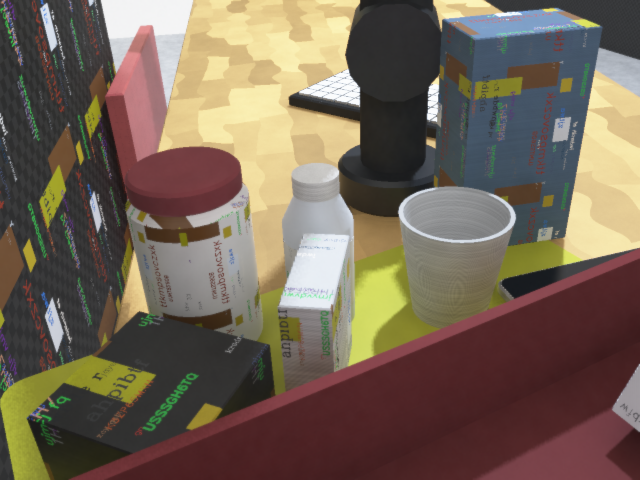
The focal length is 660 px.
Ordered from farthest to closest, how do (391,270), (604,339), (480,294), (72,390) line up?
1. (391,270)
2. (480,294)
3. (604,339)
4. (72,390)

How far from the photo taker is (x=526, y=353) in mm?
367

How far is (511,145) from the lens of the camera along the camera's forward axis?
19.10 inches

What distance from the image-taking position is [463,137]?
1.580 feet

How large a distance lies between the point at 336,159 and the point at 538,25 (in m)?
0.278

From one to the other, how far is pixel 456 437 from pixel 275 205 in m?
0.310

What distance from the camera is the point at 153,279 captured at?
39.2cm

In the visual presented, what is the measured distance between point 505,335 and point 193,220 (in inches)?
7.15

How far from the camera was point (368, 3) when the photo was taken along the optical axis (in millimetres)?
518

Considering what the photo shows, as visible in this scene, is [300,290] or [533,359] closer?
[300,290]

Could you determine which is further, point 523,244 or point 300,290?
point 523,244

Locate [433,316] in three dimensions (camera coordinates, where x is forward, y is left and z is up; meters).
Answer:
(0.445, -0.077, -0.052)

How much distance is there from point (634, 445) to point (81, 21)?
4.608 ft

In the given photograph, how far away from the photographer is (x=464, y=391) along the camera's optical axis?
13.96 inches

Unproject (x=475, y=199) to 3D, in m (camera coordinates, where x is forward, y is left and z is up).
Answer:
(0.456, -0.108, 0.028)

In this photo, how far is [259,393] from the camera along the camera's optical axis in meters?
0.366

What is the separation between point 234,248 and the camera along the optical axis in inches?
15.32

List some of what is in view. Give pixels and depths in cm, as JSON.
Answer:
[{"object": "jar", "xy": [195, 239], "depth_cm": 37.1}]
